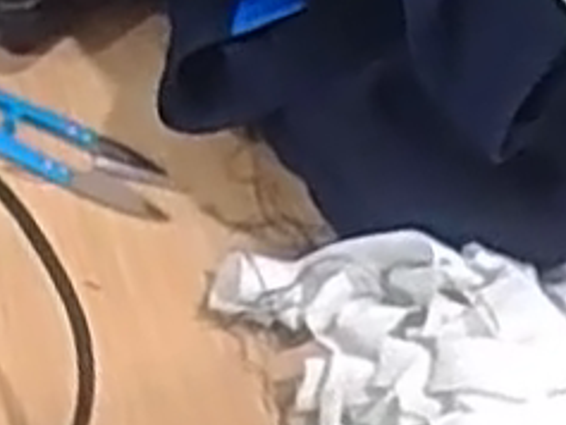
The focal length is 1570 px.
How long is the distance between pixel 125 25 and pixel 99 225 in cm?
10.1

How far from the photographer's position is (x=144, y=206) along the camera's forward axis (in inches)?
24.10

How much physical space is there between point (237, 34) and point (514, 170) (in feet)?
0.36

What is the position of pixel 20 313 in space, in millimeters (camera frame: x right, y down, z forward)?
(-99, 39, 591)

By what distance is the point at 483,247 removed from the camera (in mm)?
571

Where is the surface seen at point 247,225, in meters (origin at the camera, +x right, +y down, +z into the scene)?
(-0.014, 0.005, 0.613)

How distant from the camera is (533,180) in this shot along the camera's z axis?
577 millimetres

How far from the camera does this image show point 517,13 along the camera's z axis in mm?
488

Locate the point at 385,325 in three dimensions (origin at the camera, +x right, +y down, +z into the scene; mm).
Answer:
(36, 41, 580)

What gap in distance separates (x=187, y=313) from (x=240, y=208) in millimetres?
53

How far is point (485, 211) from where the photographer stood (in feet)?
1.90

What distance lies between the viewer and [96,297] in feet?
1.95

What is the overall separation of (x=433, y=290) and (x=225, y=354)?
0.08 meters

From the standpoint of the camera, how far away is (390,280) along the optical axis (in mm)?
594

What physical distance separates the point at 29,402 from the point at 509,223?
18.4cm

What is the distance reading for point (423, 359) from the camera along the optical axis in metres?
0.56

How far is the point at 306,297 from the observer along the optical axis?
584 millimetres
